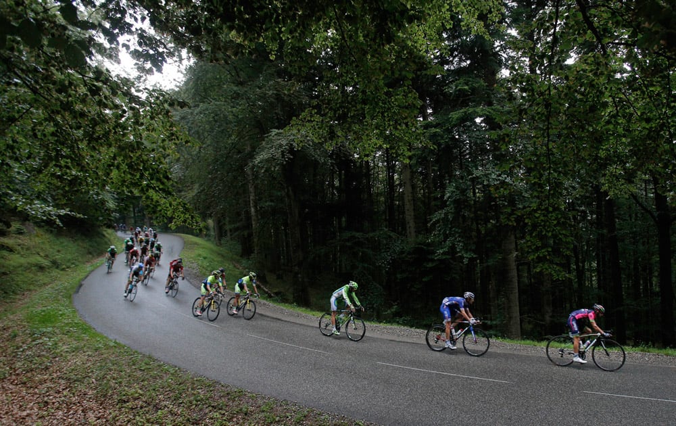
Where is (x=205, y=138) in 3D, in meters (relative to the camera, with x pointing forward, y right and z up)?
(15.45, -6.17, 3.44)

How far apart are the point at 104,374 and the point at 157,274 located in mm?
15640

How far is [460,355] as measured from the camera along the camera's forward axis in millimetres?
9594

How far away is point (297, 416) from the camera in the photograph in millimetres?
5734

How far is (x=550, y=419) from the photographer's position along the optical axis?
19.1 feet

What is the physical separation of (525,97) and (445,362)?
6.93 meters

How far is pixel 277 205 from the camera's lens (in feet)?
68.4

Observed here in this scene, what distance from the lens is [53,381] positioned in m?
7.46

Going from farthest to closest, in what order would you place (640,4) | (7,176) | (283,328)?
1. (283,328)
2. (7,176)
3. (640,4)

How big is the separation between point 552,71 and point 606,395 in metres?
6.68

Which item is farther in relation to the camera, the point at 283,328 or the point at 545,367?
the point at 283,328

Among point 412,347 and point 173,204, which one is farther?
point 412,347

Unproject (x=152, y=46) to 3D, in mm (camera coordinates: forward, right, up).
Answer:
(4547, -2535, 2277)

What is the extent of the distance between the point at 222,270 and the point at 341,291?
5844mm

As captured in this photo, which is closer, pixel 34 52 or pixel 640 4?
pixel 640 4

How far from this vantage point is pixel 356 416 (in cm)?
585

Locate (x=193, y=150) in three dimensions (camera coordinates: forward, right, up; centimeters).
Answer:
(1616, -701, 304)

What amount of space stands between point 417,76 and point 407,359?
43.8 ft

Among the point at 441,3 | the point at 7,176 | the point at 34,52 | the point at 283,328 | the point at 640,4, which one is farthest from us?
the point at 283,328

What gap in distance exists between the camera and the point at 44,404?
655 cm

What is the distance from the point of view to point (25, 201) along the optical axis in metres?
7.65

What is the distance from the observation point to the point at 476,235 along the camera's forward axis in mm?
19609

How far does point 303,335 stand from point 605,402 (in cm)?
798
